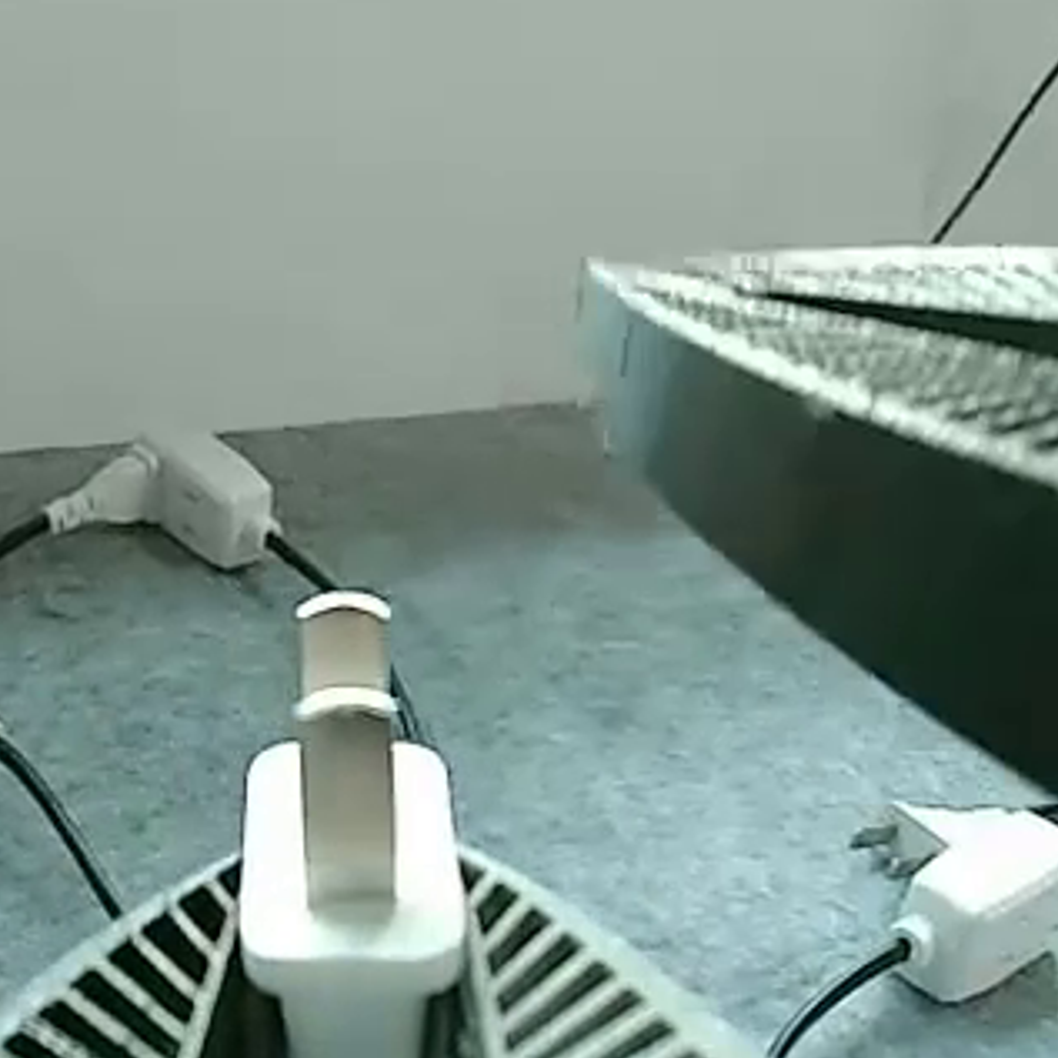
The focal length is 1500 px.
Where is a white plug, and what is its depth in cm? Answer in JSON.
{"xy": [348, 836], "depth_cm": 11.1}
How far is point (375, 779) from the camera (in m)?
0.110
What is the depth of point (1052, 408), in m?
0.100
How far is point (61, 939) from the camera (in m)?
0.306
